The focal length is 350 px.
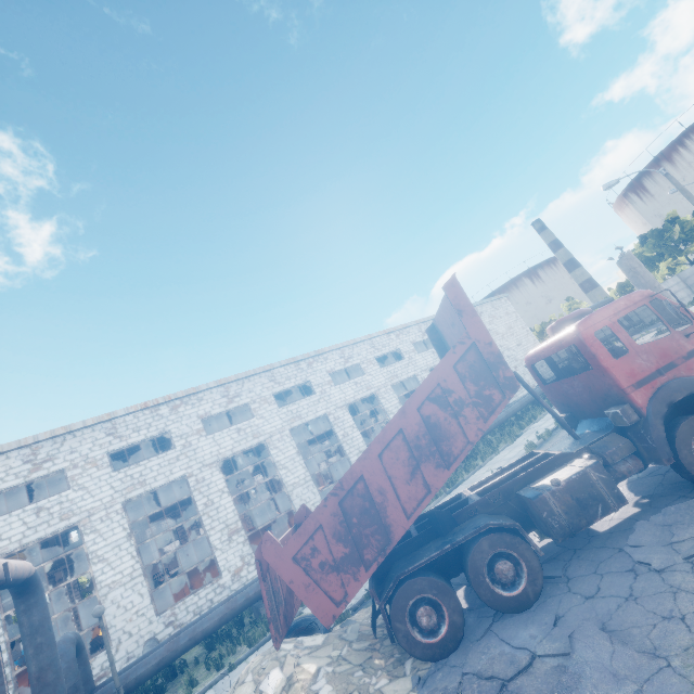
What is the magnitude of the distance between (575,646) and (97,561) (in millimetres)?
18073

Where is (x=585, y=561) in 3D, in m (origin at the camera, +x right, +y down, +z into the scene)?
(4.37, 3.93, 6.37)

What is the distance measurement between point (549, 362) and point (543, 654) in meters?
6.73

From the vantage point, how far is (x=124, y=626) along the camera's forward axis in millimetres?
14359

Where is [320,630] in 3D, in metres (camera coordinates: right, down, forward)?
(-0.63, 6.68, 8.17)

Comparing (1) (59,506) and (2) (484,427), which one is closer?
(2) (484,427)

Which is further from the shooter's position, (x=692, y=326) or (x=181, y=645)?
(x=181, y=645)

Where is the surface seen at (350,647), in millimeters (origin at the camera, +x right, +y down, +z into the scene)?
(77, 6138, 7078)

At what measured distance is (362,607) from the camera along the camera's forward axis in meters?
9.45

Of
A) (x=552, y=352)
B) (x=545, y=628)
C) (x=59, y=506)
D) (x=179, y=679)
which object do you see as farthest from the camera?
(x=59, y=506)

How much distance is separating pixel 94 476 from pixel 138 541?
60.6 ft

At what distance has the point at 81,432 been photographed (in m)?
17.0

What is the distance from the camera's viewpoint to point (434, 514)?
6570mm

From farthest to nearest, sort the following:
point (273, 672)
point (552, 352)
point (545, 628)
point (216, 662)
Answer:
1. point (216, 662)
2. point (552, 352)
3. point (273, 672)
4. point (545, 628)

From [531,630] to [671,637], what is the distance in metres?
1.85

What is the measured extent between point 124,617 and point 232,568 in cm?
447

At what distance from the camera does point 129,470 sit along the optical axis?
671 inches

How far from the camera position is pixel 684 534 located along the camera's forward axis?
5656 mm

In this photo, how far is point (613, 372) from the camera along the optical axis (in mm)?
6645

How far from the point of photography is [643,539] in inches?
237

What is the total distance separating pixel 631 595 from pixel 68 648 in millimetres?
14247

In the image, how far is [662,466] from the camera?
26.8 feet

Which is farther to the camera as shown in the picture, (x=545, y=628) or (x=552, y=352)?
(x=552, y=352)
